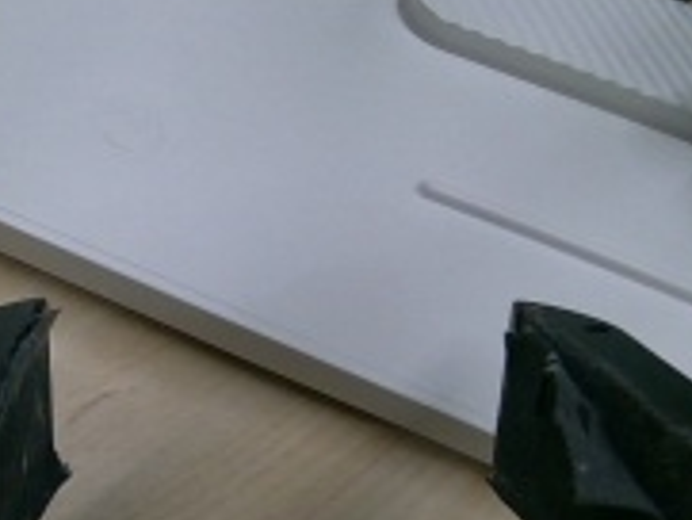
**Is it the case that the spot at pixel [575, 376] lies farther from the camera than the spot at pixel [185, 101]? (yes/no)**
no

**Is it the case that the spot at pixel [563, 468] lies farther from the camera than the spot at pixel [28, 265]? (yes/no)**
no

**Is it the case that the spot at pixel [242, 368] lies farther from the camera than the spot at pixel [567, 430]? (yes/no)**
yes

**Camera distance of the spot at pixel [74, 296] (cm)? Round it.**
12

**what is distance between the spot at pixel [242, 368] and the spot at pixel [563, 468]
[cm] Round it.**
6

